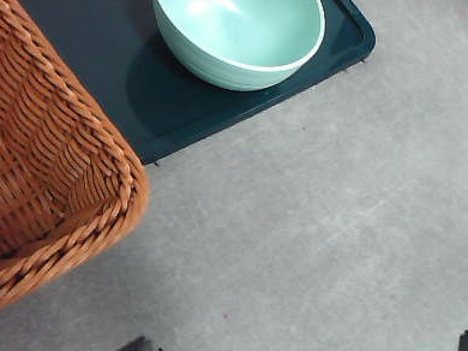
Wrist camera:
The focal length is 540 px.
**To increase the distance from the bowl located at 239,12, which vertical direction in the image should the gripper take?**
Down.

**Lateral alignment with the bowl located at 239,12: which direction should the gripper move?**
Left.

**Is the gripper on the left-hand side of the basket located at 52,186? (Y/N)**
N.

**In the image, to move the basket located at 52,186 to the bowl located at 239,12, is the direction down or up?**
Up.

